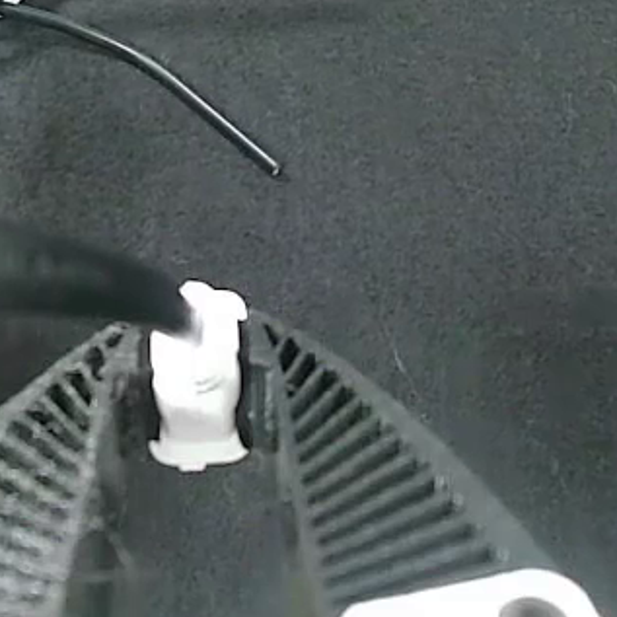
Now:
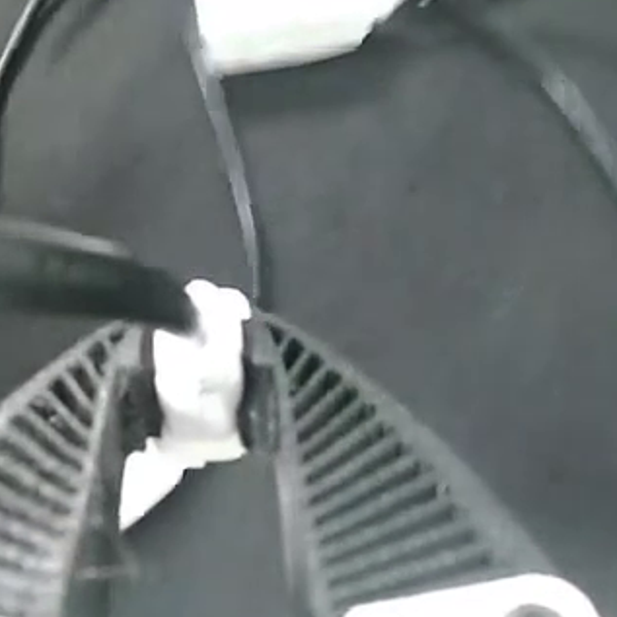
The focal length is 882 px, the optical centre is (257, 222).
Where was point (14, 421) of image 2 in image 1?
on the gripper
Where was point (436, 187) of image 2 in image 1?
[58, 180]
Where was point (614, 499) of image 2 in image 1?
hidden
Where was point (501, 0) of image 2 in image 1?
out of view
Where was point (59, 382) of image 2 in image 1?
on the gripper
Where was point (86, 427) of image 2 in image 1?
on the gripper
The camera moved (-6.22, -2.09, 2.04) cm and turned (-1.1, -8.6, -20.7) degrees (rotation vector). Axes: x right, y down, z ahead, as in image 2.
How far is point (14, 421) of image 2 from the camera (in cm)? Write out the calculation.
Match in image 1: it moves with the camera, so can't triangulate
Depth ≈ 10.5 cm
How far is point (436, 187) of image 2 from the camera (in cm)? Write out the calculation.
Match in image 1: (58, 180)
Lens distortion: small
Without the rotation = (58, 180) rotated by (1.1, 8.6, 20.7) degrees = (220, 121)
Disparity in x = 220 - 436 = -216 px
Pixels from centre = 220 - 257 = -37 px
Depth = (focal length · move right - pixels from centre · move ahead) / disparity = (882 · (-6.22) - (-37) · 2.04) / (-216) = (-5486.04 - (-75.48)) / (-216) = -5410.56 / (-216) = 25.0 cm
